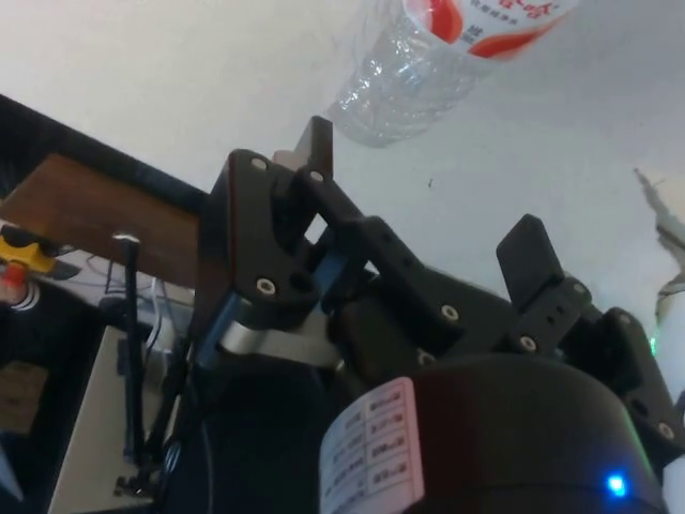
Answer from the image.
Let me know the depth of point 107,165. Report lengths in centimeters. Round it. That's 78 centimeters.
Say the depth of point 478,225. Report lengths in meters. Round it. Around 0.58 meters.
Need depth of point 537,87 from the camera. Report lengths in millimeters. Depth: 384 millimeters.
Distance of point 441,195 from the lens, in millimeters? Maybe 542 millimeters.
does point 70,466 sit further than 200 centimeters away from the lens nope
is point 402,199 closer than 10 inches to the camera nope
